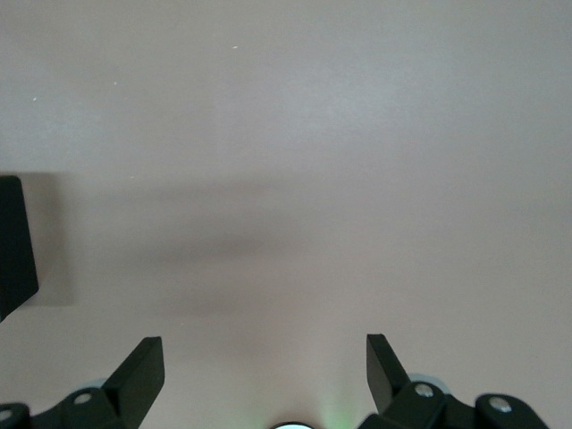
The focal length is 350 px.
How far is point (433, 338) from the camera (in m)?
0.670
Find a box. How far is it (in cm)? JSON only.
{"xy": [14, 242], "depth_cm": 58.6}
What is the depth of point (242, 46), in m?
0.558
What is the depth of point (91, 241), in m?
0.637
